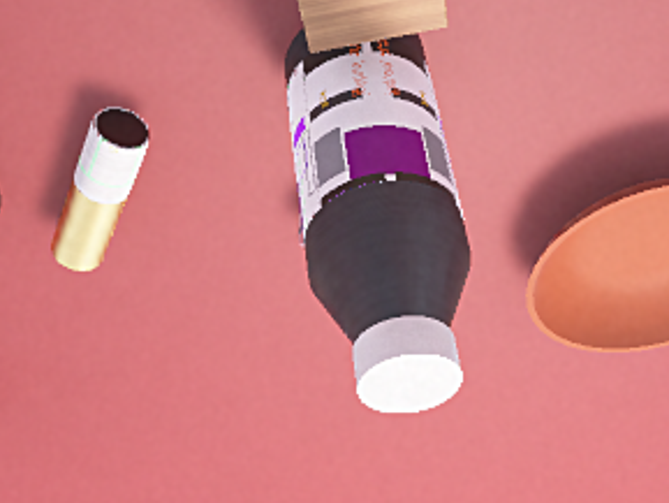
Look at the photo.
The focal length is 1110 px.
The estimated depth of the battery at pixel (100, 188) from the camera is 40.8 cm.
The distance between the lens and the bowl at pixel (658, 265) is 50.6 cm.
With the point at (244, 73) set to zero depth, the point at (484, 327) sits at 13.7 cm.
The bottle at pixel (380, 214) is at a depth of 32.2 cm.
